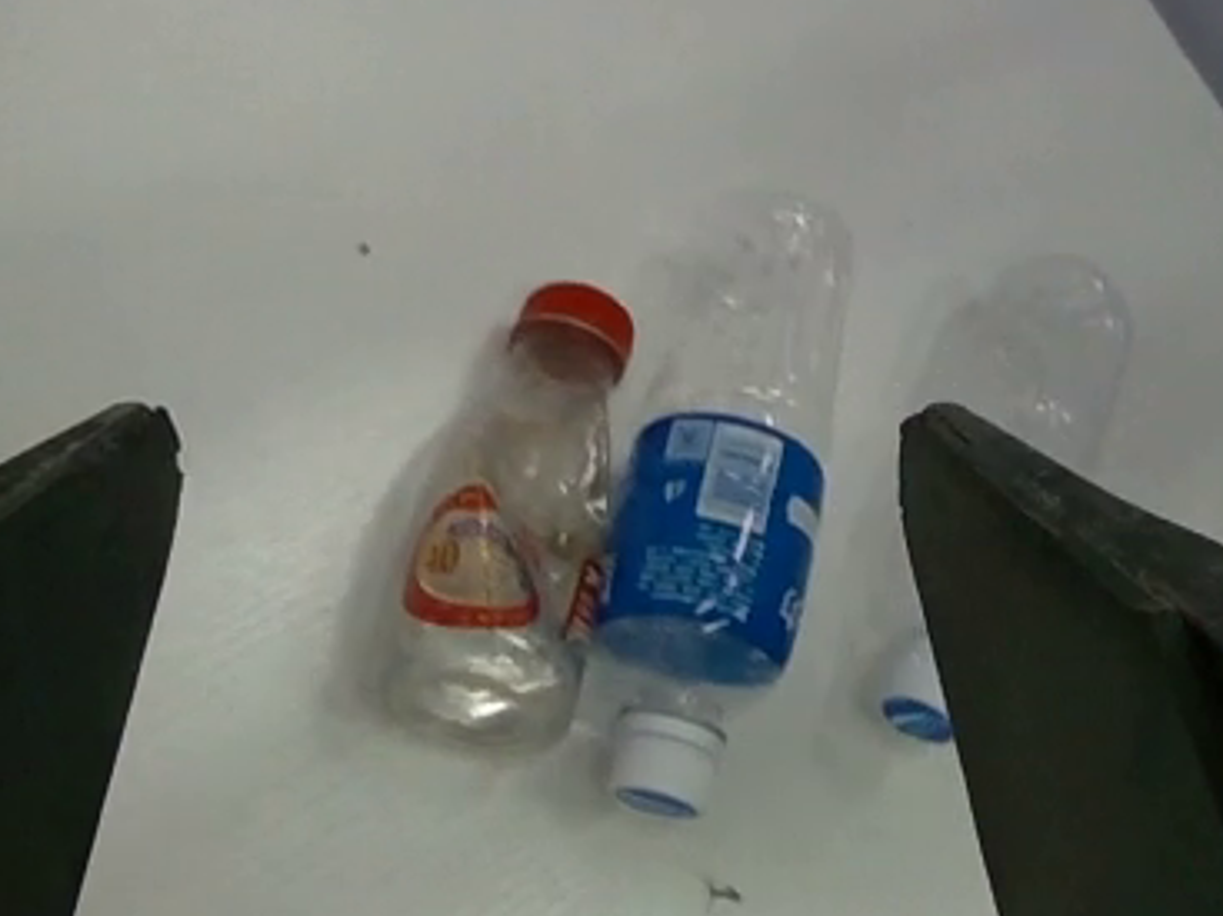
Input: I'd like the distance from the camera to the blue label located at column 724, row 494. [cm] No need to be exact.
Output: It's 40 cm away.
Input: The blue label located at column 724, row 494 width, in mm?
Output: My estimate is 59 mm.
